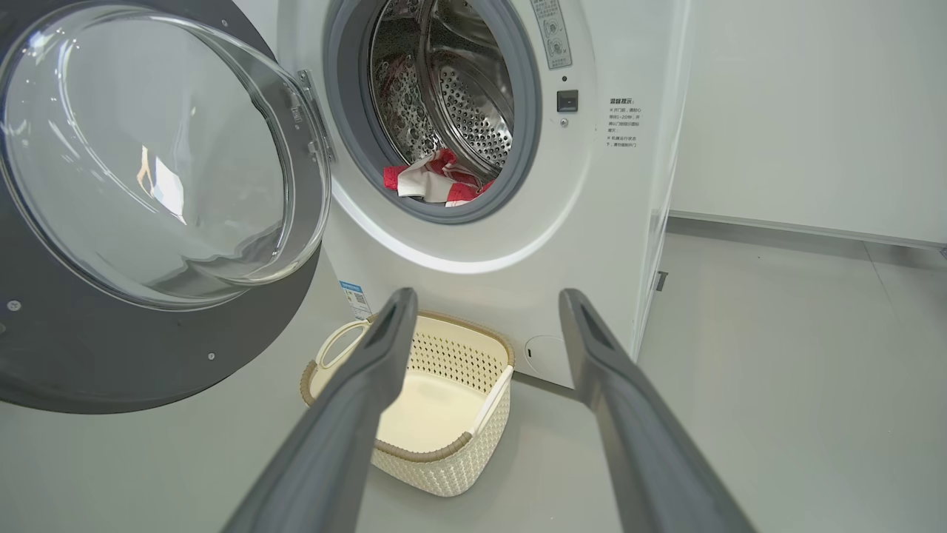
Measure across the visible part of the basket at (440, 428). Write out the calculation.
True span ≈ 24.0 cm
Endpoints: (418, 488), (478, 326)
Apparent span = √((478 − 418)² + (488 − 326)²) = 173 px
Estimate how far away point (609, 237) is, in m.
0.410
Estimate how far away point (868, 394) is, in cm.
52.5
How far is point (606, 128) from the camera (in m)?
0.349
